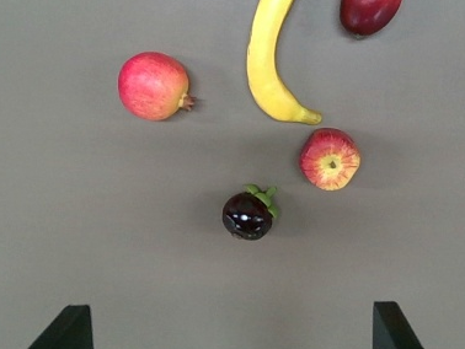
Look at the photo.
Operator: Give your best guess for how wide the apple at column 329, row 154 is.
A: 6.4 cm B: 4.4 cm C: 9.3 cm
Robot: A
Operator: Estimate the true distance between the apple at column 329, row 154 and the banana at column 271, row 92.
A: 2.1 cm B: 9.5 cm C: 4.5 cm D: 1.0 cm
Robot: B
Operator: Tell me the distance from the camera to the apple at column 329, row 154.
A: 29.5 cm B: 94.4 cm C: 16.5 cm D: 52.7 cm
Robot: D
